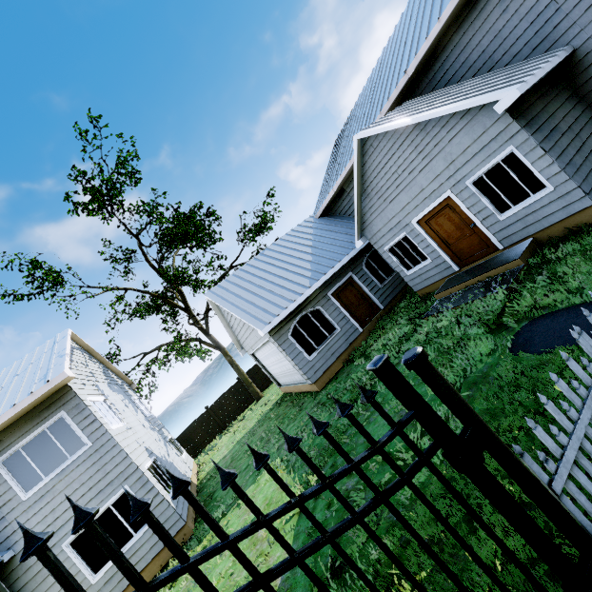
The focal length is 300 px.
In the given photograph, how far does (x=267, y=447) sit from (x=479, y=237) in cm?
977

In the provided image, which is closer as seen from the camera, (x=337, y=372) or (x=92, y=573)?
(x=92, y=573)

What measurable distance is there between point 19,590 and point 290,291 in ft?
38.6

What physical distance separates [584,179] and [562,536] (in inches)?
288

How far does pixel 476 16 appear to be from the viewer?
839 centimetres

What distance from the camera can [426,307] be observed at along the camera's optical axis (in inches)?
410

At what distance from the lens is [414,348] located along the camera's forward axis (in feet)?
7.83

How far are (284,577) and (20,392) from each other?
9.48 m

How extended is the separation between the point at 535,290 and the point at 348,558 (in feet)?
22.1

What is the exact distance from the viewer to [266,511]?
7.11 metres

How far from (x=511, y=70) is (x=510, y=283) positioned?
5453mm

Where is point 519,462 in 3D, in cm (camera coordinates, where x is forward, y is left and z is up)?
(229, -167, -125)

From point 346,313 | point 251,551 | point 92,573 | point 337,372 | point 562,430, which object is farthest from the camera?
point 346,313

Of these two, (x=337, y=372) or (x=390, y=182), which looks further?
(x=337, y=372)

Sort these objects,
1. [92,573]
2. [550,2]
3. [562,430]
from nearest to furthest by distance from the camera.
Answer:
1. [562,430]
2. [550,2]
3. [92,573]

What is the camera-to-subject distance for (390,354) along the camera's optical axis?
9385 millimetres

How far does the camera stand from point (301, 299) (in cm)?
1247

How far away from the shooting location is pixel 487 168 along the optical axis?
7696mm

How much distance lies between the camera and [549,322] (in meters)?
5.56

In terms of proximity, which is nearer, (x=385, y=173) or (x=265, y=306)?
(x=385, y=173)

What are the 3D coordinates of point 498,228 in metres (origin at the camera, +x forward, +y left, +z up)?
(8.39, -5.53, 1.83)

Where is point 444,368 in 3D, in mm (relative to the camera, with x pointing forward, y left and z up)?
(6480, -3163, -1547)

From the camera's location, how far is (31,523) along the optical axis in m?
8.31
